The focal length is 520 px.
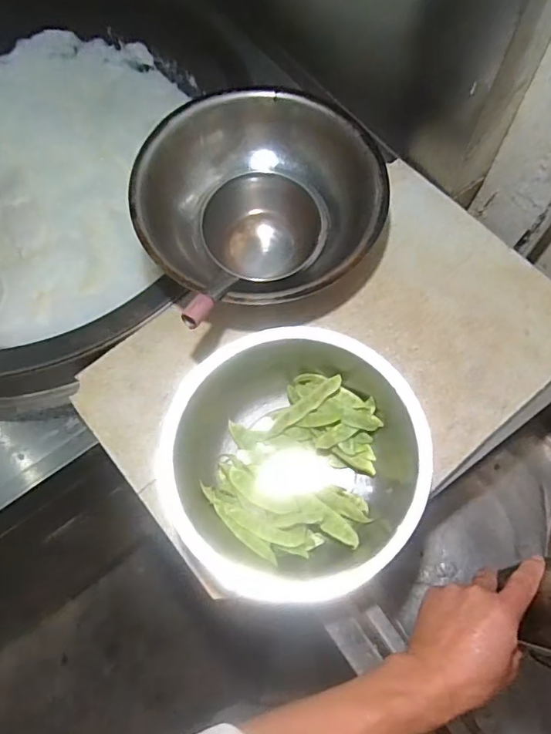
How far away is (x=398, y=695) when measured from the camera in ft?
1.28

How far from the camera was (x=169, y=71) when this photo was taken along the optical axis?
3.089 ft

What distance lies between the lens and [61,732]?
3.817ft

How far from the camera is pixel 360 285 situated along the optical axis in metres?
0.72

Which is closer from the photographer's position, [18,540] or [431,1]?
[431,1]

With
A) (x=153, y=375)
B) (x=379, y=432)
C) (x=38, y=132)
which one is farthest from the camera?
(x=38, y=132)

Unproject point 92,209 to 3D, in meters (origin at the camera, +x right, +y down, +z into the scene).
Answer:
(-0.309, -0.267, 0.878)

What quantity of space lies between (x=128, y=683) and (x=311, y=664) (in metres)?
0.42

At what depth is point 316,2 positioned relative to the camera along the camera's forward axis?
0.82m

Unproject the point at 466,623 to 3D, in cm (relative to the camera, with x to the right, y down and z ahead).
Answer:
(15.7, 21.0, 42.5)

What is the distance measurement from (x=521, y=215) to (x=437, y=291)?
0.664ft

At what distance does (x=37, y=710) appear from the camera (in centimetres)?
118.6

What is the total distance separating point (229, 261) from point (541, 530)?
0.61 metres

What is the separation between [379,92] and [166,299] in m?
0.48

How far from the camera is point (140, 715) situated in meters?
1.16

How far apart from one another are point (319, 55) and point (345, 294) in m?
0.45

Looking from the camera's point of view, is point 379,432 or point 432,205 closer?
point 379,432

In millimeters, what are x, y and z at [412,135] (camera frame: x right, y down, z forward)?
(211, -357, 798)

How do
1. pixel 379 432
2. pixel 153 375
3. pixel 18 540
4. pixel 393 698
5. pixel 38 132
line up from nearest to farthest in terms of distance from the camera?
pixel 393 698, pixel 379 432, pixel 153 375, pixel 38 132, pixel 18 540

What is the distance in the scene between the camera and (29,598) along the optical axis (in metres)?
1.25

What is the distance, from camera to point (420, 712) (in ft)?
1.27

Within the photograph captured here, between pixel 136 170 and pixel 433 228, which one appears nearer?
pixel 136 170

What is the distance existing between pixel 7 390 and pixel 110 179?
41.5cm
